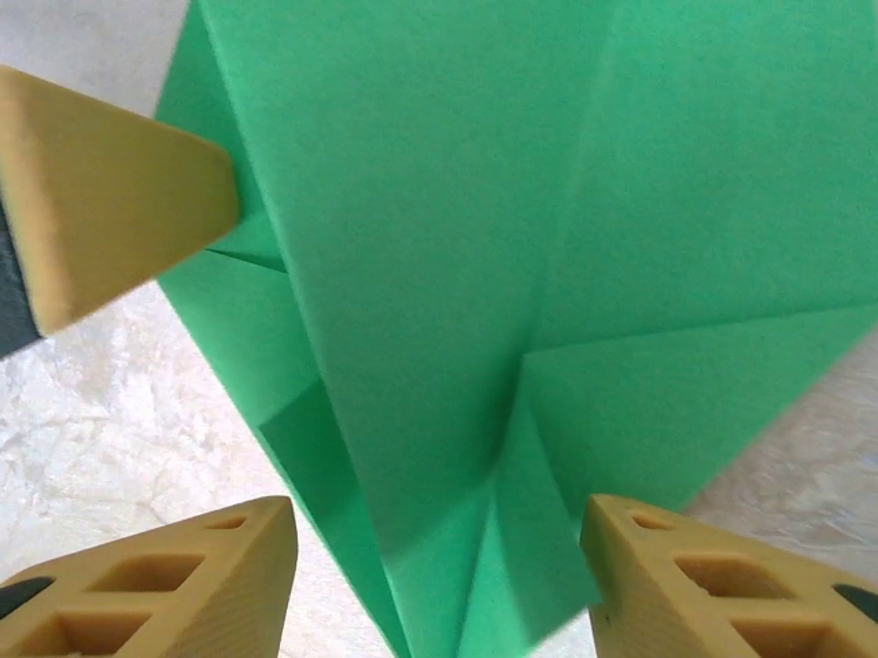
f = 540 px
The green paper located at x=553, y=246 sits 5.1 centimetres from the gripper's fingertips.
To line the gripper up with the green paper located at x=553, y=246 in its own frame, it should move 1.8 centimetres to the right and 4.4 centimetres up.
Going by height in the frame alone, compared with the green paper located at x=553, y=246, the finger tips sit lower.
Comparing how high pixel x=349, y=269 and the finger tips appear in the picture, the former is higher.
